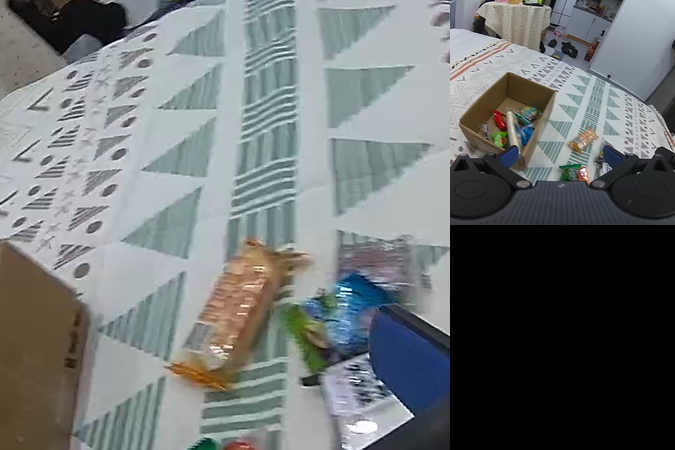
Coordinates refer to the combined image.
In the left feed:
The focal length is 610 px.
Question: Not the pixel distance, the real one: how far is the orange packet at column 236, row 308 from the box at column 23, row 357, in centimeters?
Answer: That's roughly 13.9 centimeters.

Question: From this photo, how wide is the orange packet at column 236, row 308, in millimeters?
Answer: I'd say 39 millimeters.

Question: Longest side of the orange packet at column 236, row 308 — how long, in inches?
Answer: That's around 3.8 inches.

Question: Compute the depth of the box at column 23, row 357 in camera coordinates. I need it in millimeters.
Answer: It's roughly 369 millimeters from the lens.

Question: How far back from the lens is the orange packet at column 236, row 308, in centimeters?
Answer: Its depth is about 35.8 centimeters.

